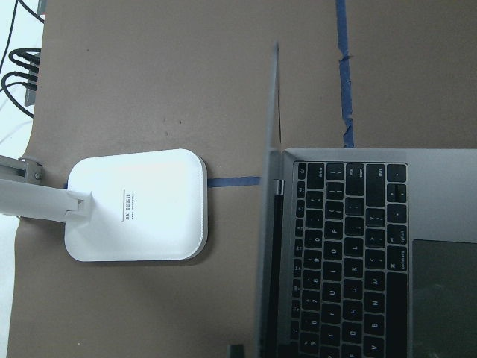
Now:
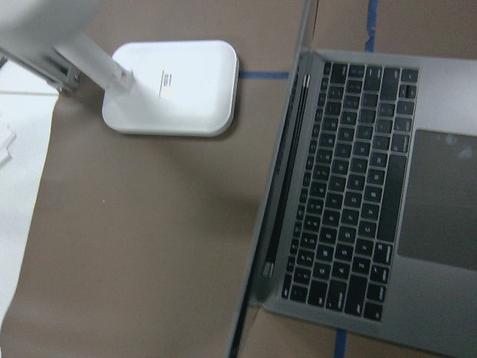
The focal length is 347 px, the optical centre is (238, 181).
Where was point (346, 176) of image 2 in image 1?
[340, 303]
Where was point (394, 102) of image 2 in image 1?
[383, 207]
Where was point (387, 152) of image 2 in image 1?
[384, 270]
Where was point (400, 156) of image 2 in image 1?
[399, 273]
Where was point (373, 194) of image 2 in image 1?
[375, 325]
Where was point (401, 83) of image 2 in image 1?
[387, 183]
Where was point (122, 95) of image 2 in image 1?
[83, 223]
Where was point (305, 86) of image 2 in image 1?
[280, 194]
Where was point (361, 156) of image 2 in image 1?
[354, 277]
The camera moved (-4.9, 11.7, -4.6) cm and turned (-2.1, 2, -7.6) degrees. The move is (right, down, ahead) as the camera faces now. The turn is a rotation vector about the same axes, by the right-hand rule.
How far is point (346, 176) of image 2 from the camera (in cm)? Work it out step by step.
Match in image 1: (340, 303)
Lens distortion: small
Corrected for the turn = (340, 303) rotated by (2.1, -2, 7.6) degrees = (310, 299)
Parallax in y = 299 - 176 = 123 px
Pixels from centre = 299 - 181 = 118 px
Depth = (focal length * move down - pixels from centre * move ahead) / parallax = (347 * 11.7 - 118 * (-4.6)) / 123 = (4059.9 - (-542.8)) / 123 = 4602.7 / 123 = 37.4 cm
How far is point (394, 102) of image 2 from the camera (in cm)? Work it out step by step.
Match in image 1: (383, 207)
Lens distortion: small
Corrected for the turn = (383, 207) rotated by (2.1, -2, 7.6) degrees = (365, 212)
Parallax in y = 212 - 102 = 110 px
Pixels from centre = 212 - 181 = 31 px
Depth = (focal length * move down - pixels from centre * move ahead) / parallax = (347 * 11.7 - 31 * (-4.6)) / 110 = (4059.9 - (-142.6)) / 110 = 4202.5 / 110 = 38.2 cm
